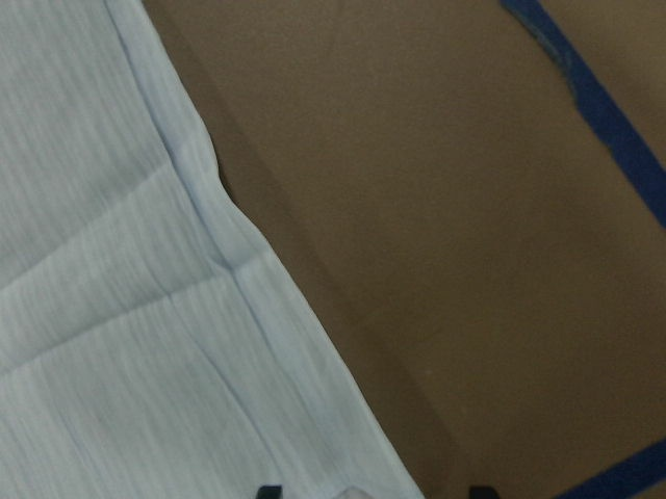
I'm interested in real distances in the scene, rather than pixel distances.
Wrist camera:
1. Distance from the point at (x=71, y=269) to the point at (x=549, y=307)? Tell me briefly.
Straight line: 6.6 inches.
2. The point at (x=405, y=362) is how far from the camera? Tell me briefly.
About 6.1 inches.
3. How do the point at (x=52, y=278) and the point at (x=549, y=307) compare, which is closer to the camera? Tell me briefly.
Going with the point at (x=549, y=307).
